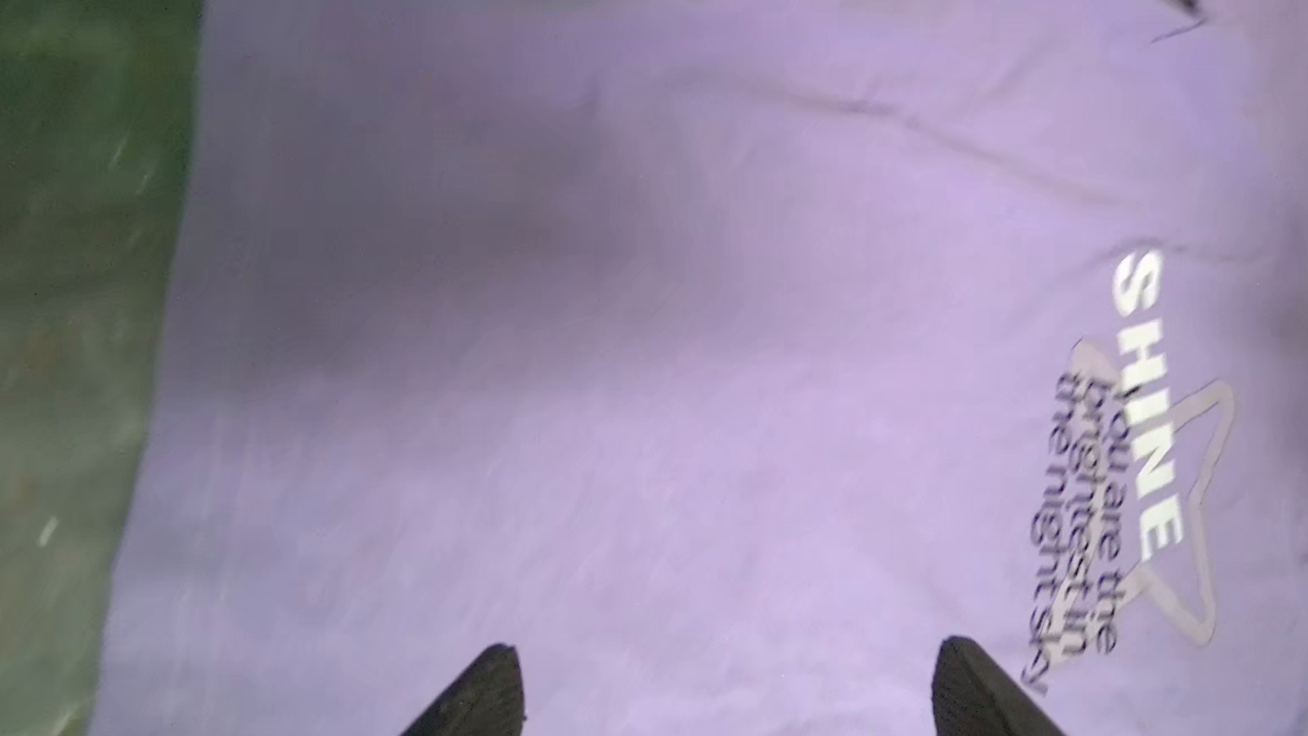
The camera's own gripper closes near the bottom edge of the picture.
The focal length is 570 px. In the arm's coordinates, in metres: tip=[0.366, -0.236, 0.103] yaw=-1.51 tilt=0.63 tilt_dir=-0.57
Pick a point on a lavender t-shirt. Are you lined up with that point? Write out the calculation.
Lavender t-shirt: at (784, 311)
Spot straight below the gripper: (609, 545)
Error right in the picture: about 0.060 m
Error up in the picture: about 0.071 m
Picture right, in the arm's axes = (cos(yaw), sin(yaw)) = (cos(-1.51), sin(-1.51)) = (0.061, -0.998)
Picture up, in the arm's axes = (-sin(yaw), cos(yaw)) = (0.998, 0.061)
Move = error right * picture right + error up * picture up = 0.060 * (0.061, -0.998) + 0.071 * (0.998, 0.061) = (0.075, -0.056) m
Goal = tip + move = (0.366, -0.236) + (0.075, -0.056) = (0.441, -0.292) m
Length of the move = sqrt(0.075^2 + (-0.056)^2) = 0.094 m
Lined up (within 0.02 m)? 0.094 >= 0.02, so no
